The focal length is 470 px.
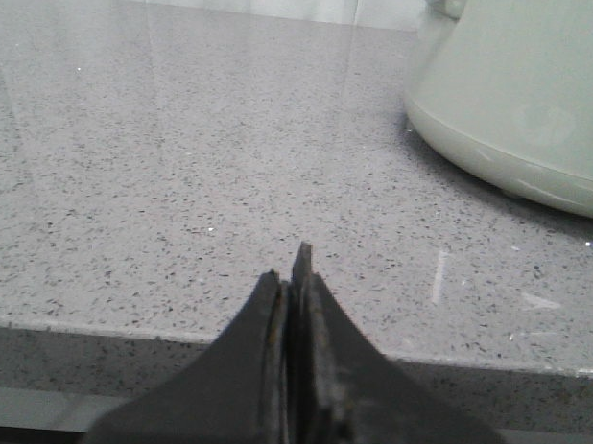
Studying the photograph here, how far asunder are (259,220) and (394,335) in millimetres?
96

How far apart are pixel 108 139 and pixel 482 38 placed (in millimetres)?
240

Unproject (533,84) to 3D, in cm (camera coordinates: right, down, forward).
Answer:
(12.2, -7.1, 24.1)

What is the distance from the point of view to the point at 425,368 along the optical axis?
0.602 ft

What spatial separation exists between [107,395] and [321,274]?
0.333 feet

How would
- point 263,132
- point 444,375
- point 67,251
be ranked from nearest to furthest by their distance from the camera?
1. point 444,375
2. point 67,251
3. point 263,132

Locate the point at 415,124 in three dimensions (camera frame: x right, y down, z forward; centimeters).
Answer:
(8.3, -6.8, 32.5)

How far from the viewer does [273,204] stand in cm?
26.6

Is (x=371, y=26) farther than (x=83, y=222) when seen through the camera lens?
Yes

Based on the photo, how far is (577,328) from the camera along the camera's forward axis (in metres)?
0.205

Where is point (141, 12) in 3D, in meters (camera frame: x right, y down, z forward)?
(-0.219, -0.295, 0.655)

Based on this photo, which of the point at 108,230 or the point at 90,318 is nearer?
the point at 90,318

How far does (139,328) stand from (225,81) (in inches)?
12.27

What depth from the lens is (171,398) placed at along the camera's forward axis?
6.3 cm

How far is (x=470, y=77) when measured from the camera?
26.7 cm

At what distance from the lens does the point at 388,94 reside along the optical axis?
1.487 feet

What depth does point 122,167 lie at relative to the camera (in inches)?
11.26

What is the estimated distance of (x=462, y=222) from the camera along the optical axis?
0.269 meters

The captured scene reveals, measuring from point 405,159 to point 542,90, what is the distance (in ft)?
0.351

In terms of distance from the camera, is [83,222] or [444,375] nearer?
[444,375]

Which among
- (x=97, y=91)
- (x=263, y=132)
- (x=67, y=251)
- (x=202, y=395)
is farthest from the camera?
(x=97, y=91)

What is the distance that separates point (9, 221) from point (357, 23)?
623mm

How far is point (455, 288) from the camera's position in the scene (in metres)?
0.220
